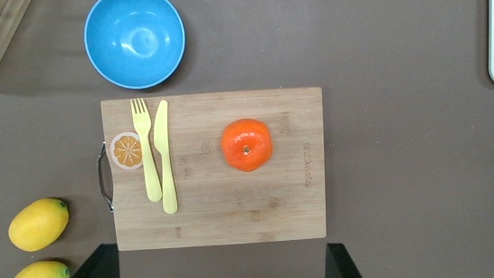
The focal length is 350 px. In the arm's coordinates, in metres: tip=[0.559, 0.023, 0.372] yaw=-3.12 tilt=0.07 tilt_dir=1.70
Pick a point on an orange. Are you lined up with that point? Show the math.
Orange: pixel (245, 144)
Going straight down, the gripper lands at: (236, 126)
Offset right in the picture: about 0.013 m
Offset up in the picture: about -0.021 m
Picture right, in the arm's axes = (cos(yaw), sin(yaw)) = (cos(-3.12), sin(-3.12)) = (-1.000, -0.022)
Picture up, in the arm's axes = (-sin(yaw), cos(yaw)) = (0.022, -1.000)
Move = offset right * picture right + offset up * picture up = 0.013 * (-1.000, -0.022) + (-0.021) * (0.022, -1.000) = (-0.013, 0.021) m
Goal = tip + move = (0.559, 0.023) + (-0.013, 0.021) = (0.546, 0.044) m
Distance to move = sqrt((-0.013)^2 + 0.021^2) = 0.025 m
Lined up (within 0.02 m)? 0.025 >= 0.02, so no
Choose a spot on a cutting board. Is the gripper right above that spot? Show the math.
Cutting board: pixel (229, 206)
Going straight down, the gripper lands at: (236, 126)
Offset right in the picture: about -0.015 m
Offset up in the picture: about -0.132 m
Picture right, in the arm's axes = (cos(yaw), sin(yaw)) = (cos(-3.12), sin(-3.12)) = (-1.000, -0.022)
Picture up, in the arm's axes = (-sin(yaw), cos(yaw)) = (0.022, -1.000)
Move = offset right * picture right + offset up * picture up = -0.015 * (-1.000, -0.022) + (-0.132) * (0.022, -1.000) = (0.012, 0.132) m
Goal = tip + move = (0.559, 0.023) + (0.012, 0.132) = (0.571, 0.155) m
Distance to move = sqrt(0.012^2 + 0.132^2) = 0.133 m
Lined up (within 0.02 m)? 0.133 >= 0.02, so no
